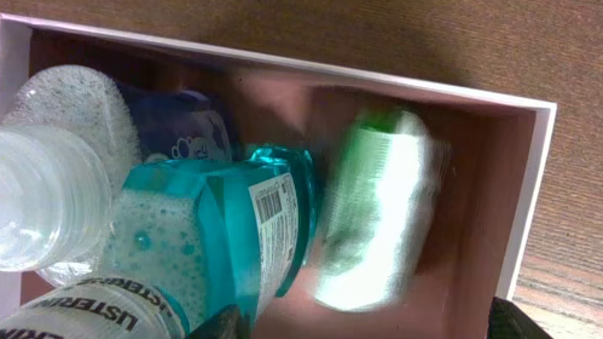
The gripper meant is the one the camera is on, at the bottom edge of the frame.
TCP approach distance the translucent teal bottle at pixel (x=215, y=220)	1.6 cm
wrist image vertical delta from the tool axis to the translucent teal bottle at pixel (x=215, y=220)	Up 2.0 cm
the translucent teal bottle at pixel (x=215, y=220) side relative to gripper (left/right)	Left
